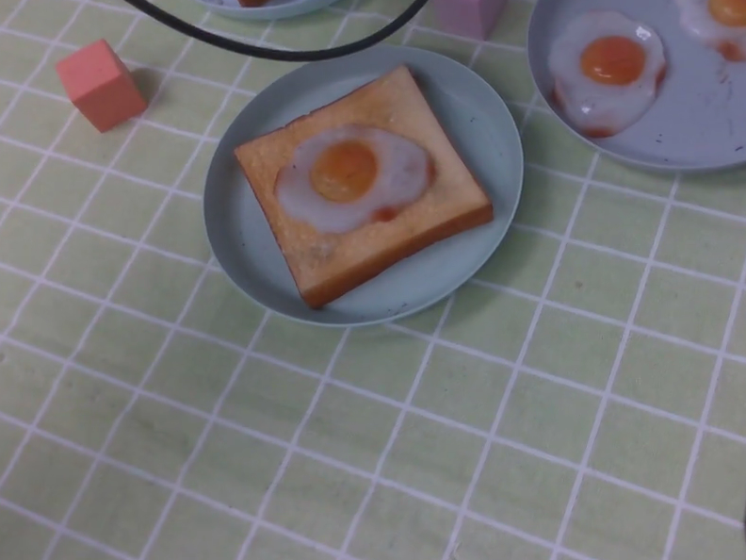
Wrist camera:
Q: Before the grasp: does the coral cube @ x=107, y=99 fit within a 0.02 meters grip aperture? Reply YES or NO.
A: NO
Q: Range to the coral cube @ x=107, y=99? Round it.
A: Roughly 21 inches.
